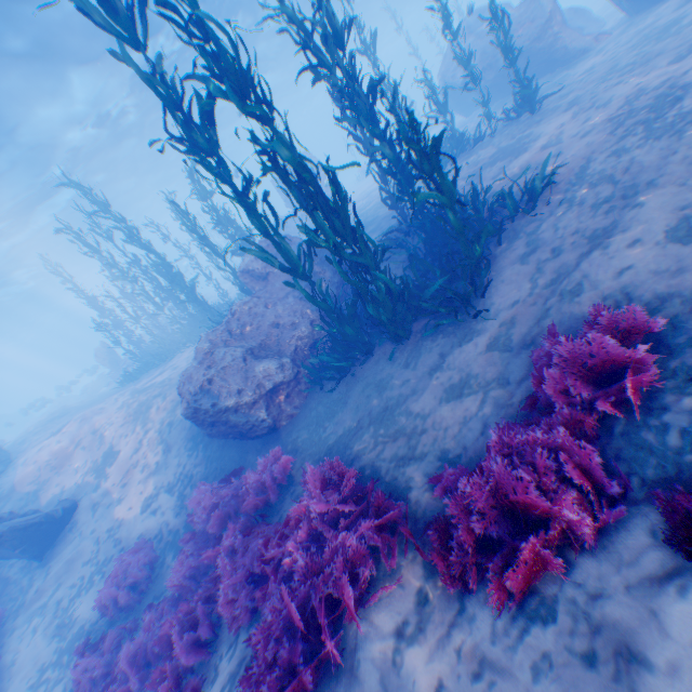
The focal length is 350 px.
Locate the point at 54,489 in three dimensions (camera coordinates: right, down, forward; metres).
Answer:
(-9.93, 4.88, 11.79)

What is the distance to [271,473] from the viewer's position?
6363 mm

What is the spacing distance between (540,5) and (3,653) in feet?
82.9

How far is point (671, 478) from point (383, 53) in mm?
79892

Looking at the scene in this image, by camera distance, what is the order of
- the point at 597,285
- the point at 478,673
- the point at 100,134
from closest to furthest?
the point at 478,673 → the point at 597,285 → the point at 100,134

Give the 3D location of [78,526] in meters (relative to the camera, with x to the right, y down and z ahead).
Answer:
(-7.81, 5.26, 10.10)

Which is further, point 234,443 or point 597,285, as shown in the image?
point 234,443

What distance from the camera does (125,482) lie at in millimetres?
10133

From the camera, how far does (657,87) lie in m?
5.96

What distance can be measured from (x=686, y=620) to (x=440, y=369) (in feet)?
12.9

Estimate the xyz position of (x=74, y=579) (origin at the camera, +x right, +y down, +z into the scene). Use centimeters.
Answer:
(-694, 595, 884)

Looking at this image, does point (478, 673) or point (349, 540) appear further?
point (349, 540)

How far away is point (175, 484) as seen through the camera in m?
9.25

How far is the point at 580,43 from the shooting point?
40.5 feet

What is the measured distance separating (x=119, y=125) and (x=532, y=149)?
27.0m

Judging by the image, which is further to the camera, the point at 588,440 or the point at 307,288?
the point at 307,288

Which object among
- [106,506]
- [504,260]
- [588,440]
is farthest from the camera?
[106,506]

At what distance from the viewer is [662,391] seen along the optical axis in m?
2.84

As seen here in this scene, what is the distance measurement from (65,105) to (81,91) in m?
1.14

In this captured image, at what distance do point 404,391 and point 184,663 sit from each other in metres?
4.92

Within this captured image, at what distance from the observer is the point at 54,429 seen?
15.8 metres

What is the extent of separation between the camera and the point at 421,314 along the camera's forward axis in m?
6.42

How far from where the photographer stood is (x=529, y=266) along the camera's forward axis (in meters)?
5.42
